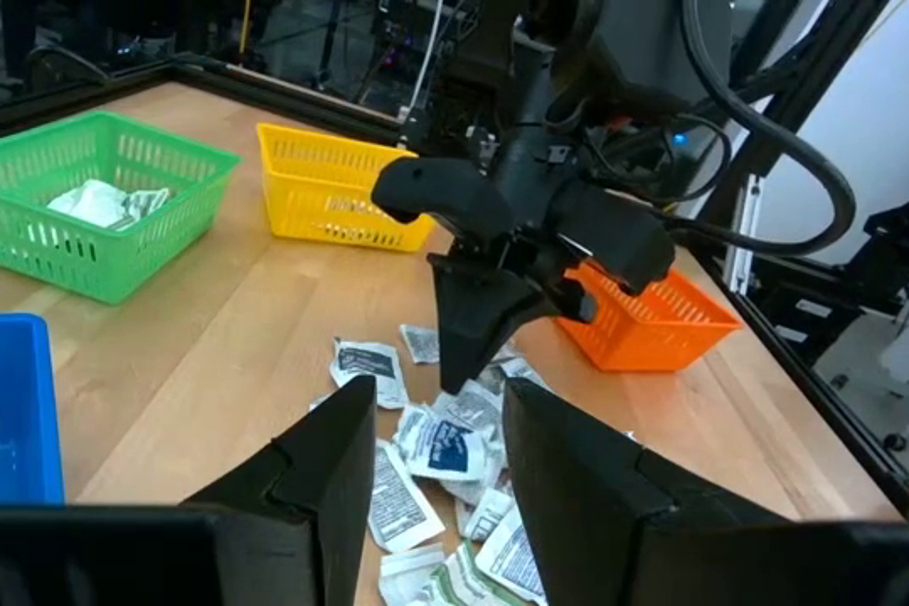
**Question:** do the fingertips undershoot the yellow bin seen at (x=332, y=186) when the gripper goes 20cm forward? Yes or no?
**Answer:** yes

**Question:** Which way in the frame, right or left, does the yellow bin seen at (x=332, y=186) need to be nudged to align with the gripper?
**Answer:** right

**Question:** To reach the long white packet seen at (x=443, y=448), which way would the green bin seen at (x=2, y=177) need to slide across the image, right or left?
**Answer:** right

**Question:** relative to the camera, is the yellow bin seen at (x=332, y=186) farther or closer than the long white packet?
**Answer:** farther

